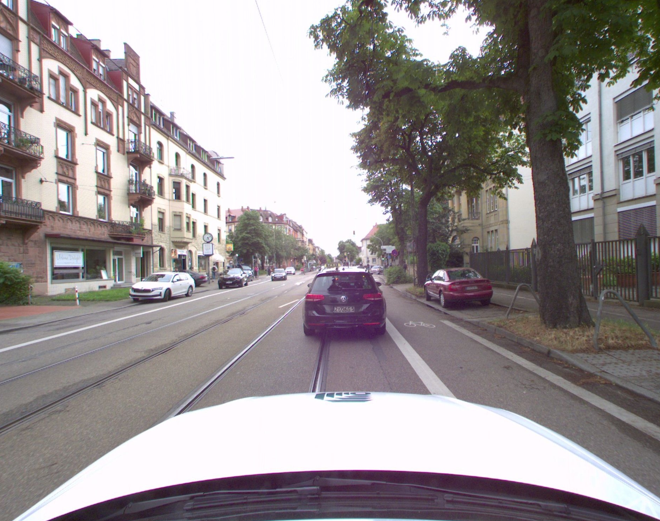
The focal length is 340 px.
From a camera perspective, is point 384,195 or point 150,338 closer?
point 150,338

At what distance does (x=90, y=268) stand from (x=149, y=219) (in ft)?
26.0

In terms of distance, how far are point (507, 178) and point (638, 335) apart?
12.4 metres

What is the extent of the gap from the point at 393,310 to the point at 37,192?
21705mm

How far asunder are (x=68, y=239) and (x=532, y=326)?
26218 millimetres

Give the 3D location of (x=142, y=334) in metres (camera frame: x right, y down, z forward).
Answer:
(-4.35, 1.70, 8.05)

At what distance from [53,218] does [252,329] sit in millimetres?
20302

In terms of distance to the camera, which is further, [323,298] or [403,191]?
[403,191]

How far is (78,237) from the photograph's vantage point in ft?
72.1

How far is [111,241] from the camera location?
2532 cm

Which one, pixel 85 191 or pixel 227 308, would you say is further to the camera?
pixel 85 191

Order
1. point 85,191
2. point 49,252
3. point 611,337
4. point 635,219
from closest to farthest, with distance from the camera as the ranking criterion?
point 611,337 < point 635,219 < point 49,252 < point 85,191

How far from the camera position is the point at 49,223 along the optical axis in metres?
21.1

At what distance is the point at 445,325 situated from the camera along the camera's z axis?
28.3ft

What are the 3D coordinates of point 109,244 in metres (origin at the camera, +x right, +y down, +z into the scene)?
(-16.62, -1.23, 26.37)

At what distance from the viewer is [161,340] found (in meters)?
7.29

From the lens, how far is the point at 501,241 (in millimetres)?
30406

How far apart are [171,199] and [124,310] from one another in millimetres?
24660

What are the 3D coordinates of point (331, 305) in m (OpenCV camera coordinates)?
(0.04, 0.87, 6.59)

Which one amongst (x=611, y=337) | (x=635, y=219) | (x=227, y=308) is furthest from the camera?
(x=635, y=219)

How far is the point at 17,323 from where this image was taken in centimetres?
1084

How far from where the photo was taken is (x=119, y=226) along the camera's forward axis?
1089 inches

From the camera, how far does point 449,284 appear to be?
1188 centimetres
